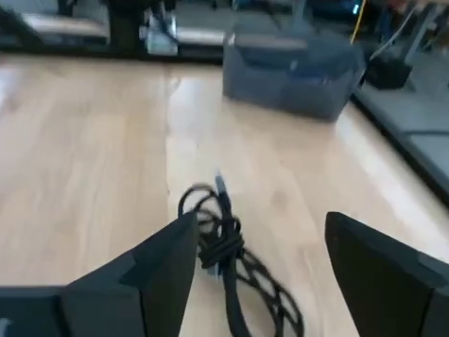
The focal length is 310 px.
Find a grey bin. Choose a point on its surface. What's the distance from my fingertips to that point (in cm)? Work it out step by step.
Where the fingertips would meet: pixel (260, 223), depth ≈ 10.9 cm
Grey bin: pixel (293, 72), depth ≈ 40.7 cm
Ahead = object depth - fingertip depth = 40.7 - 10.9 = 29.8 cm
Right of the fingertips ≈ 7.3 cm
Down from the fingertips ≈ -15.1 cm
Distance = √(ahead² + right² + down²) = √(29.8² + 7.3² + (-15.1)²) = 34.2 cm
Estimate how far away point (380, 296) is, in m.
0.073
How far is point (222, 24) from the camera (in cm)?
335.2
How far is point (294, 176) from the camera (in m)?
0.334
